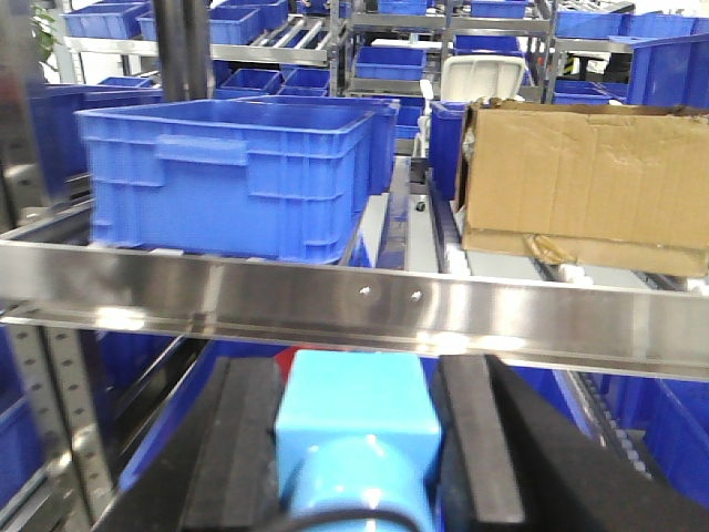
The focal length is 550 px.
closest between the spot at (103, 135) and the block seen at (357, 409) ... The block seen at (357, 409)
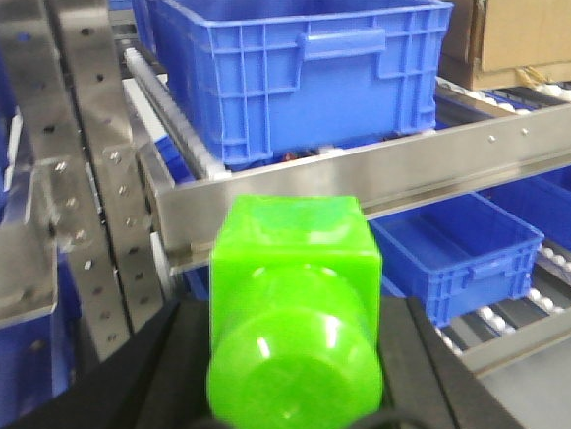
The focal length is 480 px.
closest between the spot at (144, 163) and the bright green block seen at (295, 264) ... The bright green block seen at (295, 264)
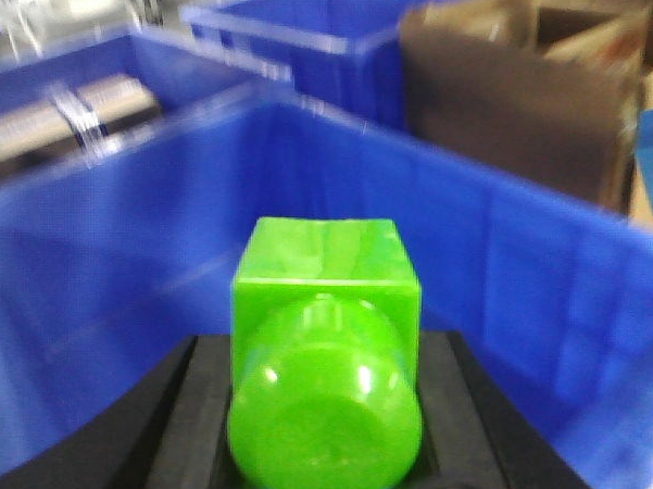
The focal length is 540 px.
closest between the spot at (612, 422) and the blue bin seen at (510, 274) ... The spot at (612, 422)
